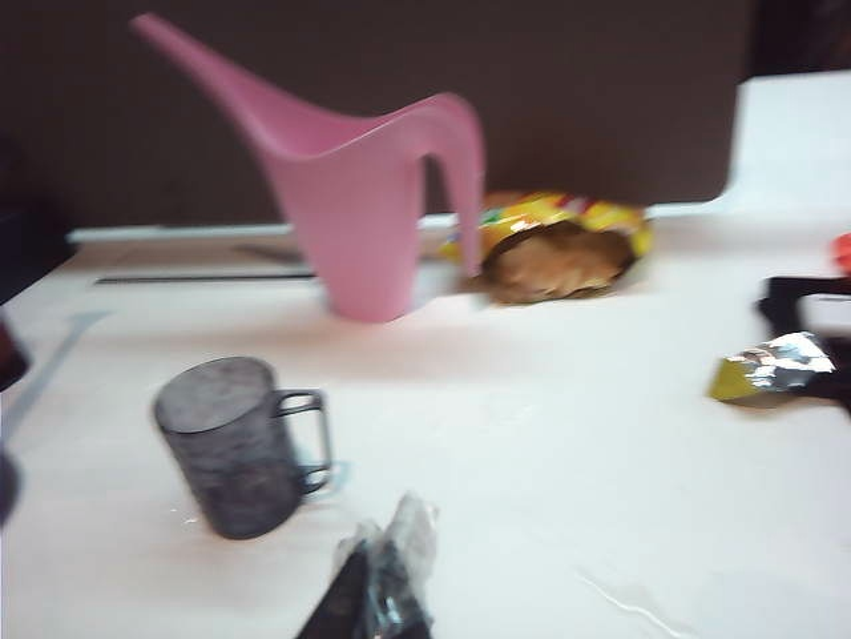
To come at the cup at (220, 413) from its side facing away from the gripper, should you approach it from its left or right, in the camera's view? left
To shift a digital zoom from framing the cup at (220, 413) to framing the foil wrapper at (781, 365), which horizontal direction must the view pan in the image, right or left? right
